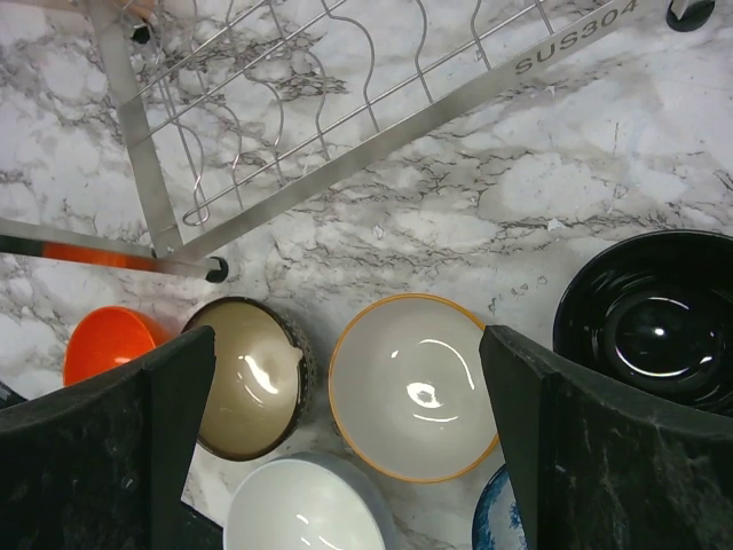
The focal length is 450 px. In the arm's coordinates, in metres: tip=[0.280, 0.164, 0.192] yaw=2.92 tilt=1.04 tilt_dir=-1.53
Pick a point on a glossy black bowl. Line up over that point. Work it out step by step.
Glossy black bowl: pixel (645, 314)
Where the gripper would land: (456, 328)
Gap right in the image ≈ 0.112 m
Gap up in the image ≈ 0.007 m
Image right, in the arm's axes = (cos(yaw), sin(yaw)) = (cos(2.92), sin(2.92)) = (-0.976, 0.220)
Image up, in the arm's axes = (-sin(yaw), cos(yaw)) = (-0.220, -0.976)
Move = gap right * image right + gap up * image up = 0.112 * (-0.976, 0.220) + 0.007 * (-0.220, -0.976) = (-0.111, 0.018) m
New position = tip + move = (0.280, 0.164) + (-0.111, 0.018) = (0.169, 0.182) m
Distance to move = sqrt((-0.111)^2 + 0.018^2) = 0.112 m
Lined up before the move (within 0.02 m)? 0.112 >= 0.02, so no
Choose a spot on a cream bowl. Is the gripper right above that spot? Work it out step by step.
Cream bowl: pixel (410, 403)
Where the gripper would land: (456, 328)
Gap right in the image ≈ -0.034 m
Gap up in the image ≈ -0.053 m
Image right, in the arm's axes = (cos(yaw), sin(yaw)) = (cos(2.92), sin(2.92)) = (-0.976, 0.220)
Image up, in the arm's axes = (-sin(yaw), cos(yaw)) = (-0.220, -0.976)
Move = gap right * image right + gap up * image up = -0.034 * (-0.976, 0.220) + (-0.053) * (-0.220, -0.976) = (0.045, 0.044) m
New position = tip + move = (0.280, 0.164) + (0.045, 0.044) = (0.325, 0.208) m
Distance to move = sqrt(0.045^2 + 0.044^2) = 0.063 m
Lined up (within 0.02 m)? 0.063 >= 0.02, so no
